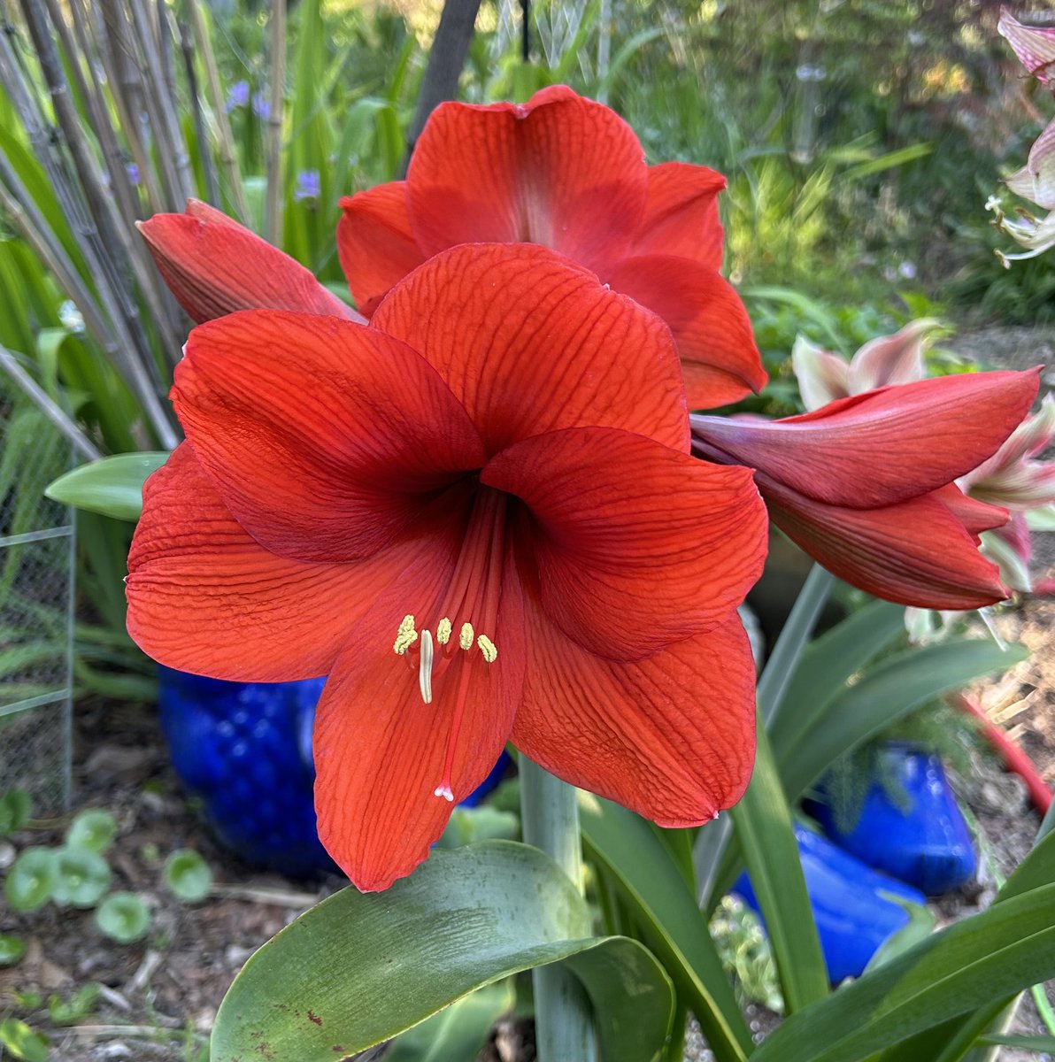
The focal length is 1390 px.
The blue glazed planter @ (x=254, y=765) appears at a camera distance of 24.0 in.
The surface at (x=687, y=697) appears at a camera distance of 13.1 in.
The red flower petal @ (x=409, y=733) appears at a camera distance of 13.5 in.
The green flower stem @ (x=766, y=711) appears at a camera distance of 20.4 in.
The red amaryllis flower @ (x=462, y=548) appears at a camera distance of 14.1 in.
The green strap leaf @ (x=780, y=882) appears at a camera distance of 18.4 in.
